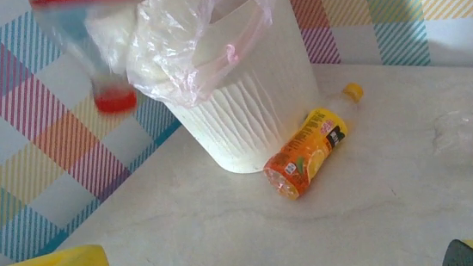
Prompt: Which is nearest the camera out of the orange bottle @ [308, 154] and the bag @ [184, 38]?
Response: The bag.

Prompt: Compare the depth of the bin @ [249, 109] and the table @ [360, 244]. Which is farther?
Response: The bin.

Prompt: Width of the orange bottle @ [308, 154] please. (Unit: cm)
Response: Roughly 5.3 cm.

